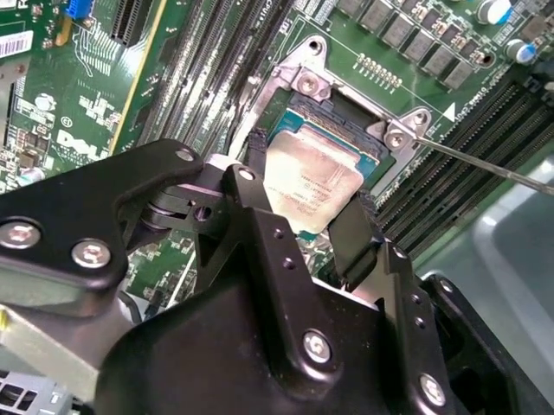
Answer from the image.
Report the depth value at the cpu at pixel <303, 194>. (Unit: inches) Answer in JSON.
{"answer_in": 5.8}
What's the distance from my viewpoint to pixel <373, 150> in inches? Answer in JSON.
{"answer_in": 6.2}
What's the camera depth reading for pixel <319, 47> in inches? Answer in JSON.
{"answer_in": 5.4}
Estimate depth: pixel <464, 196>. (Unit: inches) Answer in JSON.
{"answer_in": 6.7}
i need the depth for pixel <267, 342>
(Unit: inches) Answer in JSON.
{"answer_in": 2.5}
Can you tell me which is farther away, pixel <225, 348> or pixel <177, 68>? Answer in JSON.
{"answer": "pixel <177, 68>"}
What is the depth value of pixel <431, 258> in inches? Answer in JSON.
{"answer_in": 7.6}
